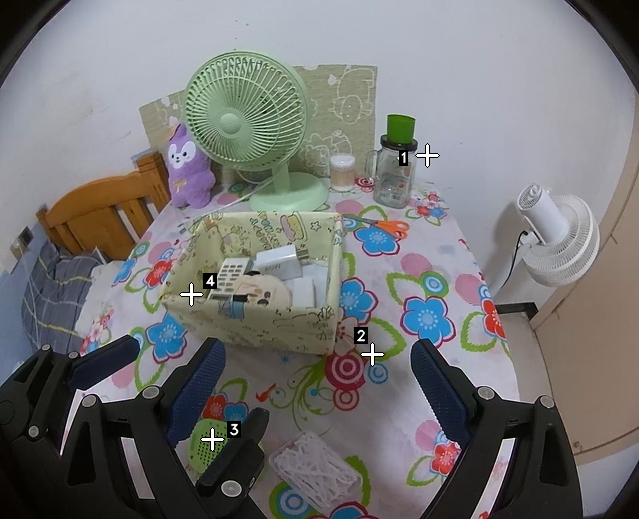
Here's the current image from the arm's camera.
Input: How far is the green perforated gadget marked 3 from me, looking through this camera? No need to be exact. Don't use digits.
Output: Twenty-one centimetres.
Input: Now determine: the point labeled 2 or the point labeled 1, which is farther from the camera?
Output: The point labeled 1.
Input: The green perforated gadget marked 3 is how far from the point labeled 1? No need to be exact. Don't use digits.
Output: Sixty-nine centimetres.
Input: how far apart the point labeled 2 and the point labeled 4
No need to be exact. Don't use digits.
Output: Twenty-four centimetres.
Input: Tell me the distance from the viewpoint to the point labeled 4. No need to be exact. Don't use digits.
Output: Twenty-nine centimetres.
